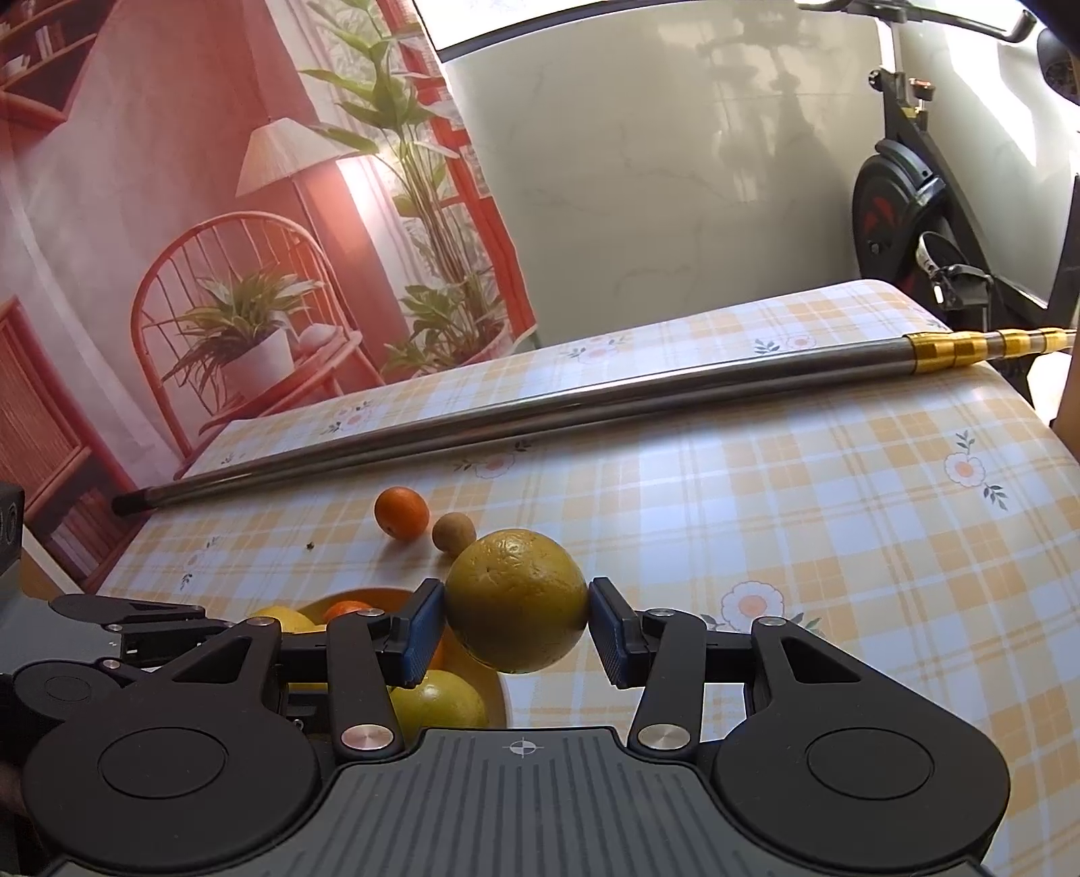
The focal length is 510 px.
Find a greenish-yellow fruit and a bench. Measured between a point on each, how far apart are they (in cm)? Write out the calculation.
Greenish-yellow fruit: at (517, 601), depth ~ 12.0 cm
Bench: at (811, 540), depth ~ 23.0 cm
Difference across the image ~ 15.3 cm
Depth difference = 23.0 - 12.0 = 11.0 cm
Distance = sqrt(difference across the image**2 + depth difference**2) = sqrt(15.3**2 + 11.0**2) = 18.8 cm
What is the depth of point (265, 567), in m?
0.37
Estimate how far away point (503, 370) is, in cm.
50.5
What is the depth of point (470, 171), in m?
1.06
